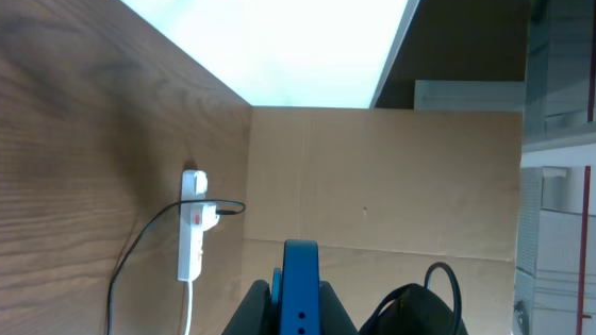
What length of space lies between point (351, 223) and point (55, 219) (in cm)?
77.7

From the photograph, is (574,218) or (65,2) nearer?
(65,2)

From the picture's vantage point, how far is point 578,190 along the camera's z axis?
8.892 feet

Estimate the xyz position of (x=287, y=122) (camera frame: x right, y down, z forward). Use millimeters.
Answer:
(-31, -135, 1053)

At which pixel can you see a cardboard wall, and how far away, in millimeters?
(378,187), 996 millimeters

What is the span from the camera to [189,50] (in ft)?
2.026

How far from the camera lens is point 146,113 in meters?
0.508

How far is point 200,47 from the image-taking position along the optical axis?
1.962 ft

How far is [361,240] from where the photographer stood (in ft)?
3.269

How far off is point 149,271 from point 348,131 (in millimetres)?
673

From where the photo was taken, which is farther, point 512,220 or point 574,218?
point 574,218

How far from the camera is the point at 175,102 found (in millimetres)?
595

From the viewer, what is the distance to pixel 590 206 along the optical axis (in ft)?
8.507

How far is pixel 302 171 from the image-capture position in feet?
3.397

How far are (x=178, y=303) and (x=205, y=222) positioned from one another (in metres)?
0.169

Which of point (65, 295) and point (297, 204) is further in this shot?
point (297, 204)

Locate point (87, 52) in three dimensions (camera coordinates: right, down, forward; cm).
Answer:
(-23.6, -12.9, 38.7)

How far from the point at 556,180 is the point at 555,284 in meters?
0.862
